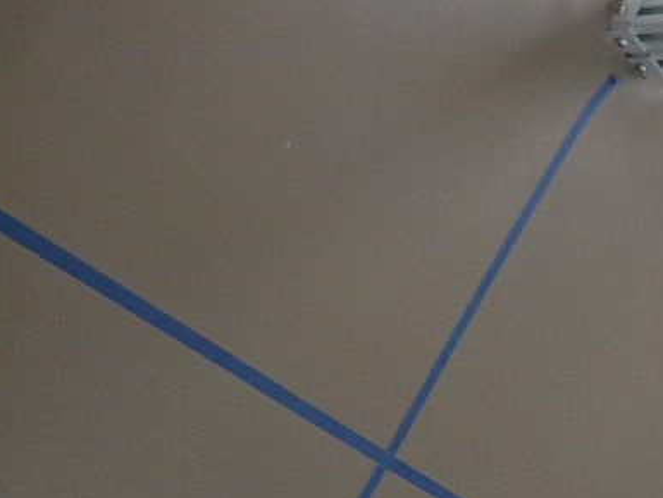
How far away does the point at (x=443, y=304) sit from the point where this was shot? 59.2 cm
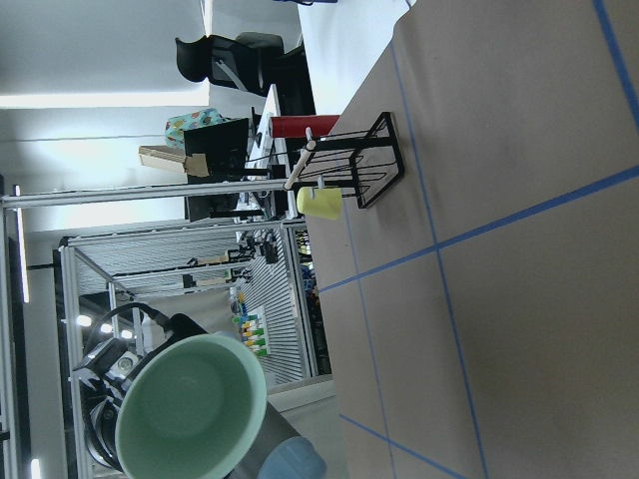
How far away does the point at (x=362, y=219) sit from the point where this was shot? 109.4 cm
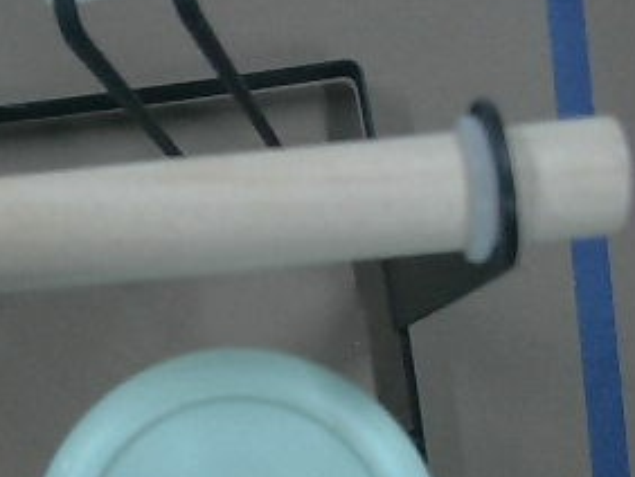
How far away does the point at (x=455, y=109) sit from the point where this was shot? 30.6 cm
